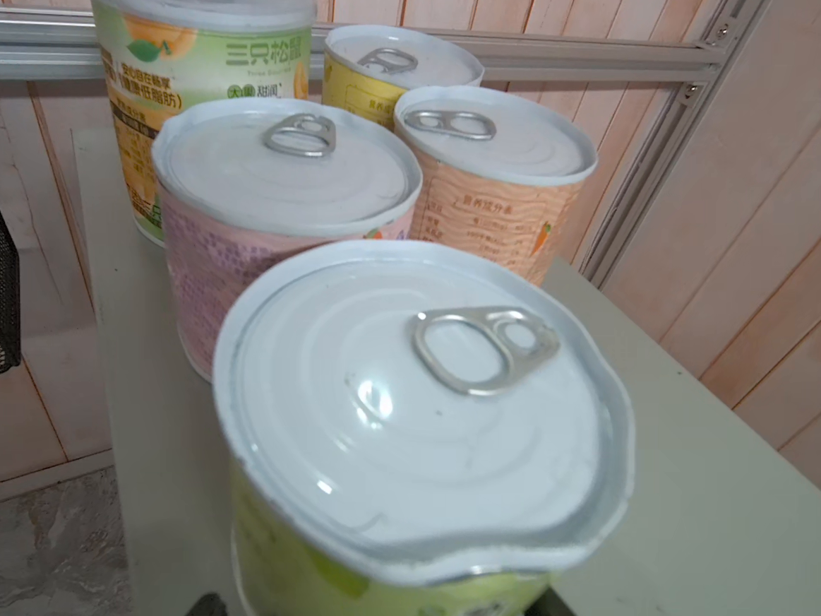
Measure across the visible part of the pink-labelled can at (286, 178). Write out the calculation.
Real size ≈ 7.9 cm
Endpoints: (168, 263), (368, 121)
Size in pixels = sqrt((368 - 168)^2 + (263 - 121)^2) = 245 px
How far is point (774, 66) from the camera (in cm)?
54.4
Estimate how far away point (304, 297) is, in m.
0.10
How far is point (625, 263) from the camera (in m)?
0.76
